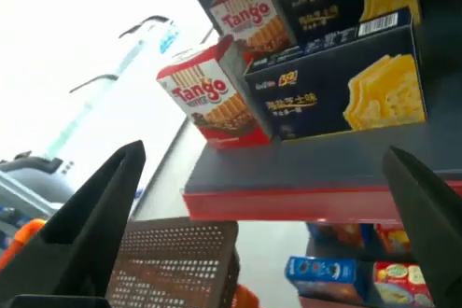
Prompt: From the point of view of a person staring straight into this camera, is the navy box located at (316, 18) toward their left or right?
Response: left

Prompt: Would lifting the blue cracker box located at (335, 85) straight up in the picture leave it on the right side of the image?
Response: yes

